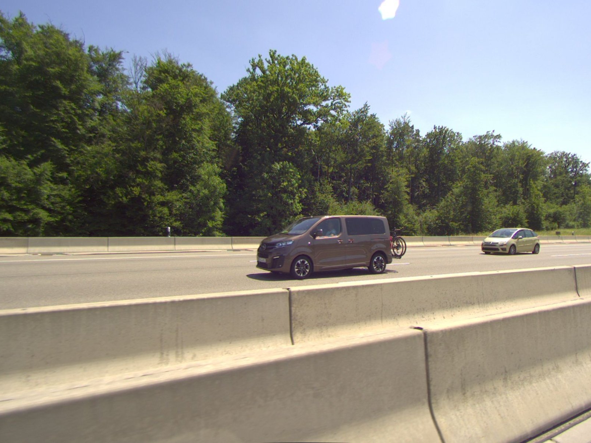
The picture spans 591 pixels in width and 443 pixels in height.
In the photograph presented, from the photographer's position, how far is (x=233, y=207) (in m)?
45.3

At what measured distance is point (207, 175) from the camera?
4202cm

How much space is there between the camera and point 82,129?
3919 cm

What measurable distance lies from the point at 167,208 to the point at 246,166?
14.7 metres

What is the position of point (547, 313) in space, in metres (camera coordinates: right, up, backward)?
(2.22, -0.78, -3.11)

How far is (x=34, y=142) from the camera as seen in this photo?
36.7m

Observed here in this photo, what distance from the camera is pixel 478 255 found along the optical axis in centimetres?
1868

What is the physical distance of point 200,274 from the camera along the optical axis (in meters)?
11.0

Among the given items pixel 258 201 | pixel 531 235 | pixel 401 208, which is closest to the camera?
pixel 531 235

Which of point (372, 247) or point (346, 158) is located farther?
point (346, 158)

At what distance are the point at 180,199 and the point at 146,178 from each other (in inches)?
157

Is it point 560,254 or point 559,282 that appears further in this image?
point 560,254

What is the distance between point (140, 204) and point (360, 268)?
3109 centimetres

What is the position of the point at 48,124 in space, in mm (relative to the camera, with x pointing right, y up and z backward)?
(-27726, 10443, -42012)

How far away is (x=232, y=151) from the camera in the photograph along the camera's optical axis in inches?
2348

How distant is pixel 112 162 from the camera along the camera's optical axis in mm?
36192

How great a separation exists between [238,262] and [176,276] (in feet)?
12.3

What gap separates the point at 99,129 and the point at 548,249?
154ft

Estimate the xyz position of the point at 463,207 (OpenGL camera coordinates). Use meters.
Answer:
(35.67, 2.79, -76.03)

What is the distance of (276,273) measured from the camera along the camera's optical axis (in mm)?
11260

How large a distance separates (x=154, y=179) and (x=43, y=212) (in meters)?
9.74

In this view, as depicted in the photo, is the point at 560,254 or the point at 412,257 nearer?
the point at 412,257

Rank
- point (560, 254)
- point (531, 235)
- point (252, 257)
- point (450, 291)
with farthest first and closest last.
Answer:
point (531, 235), point (560, 254), point (252, 257), point (450, 291)
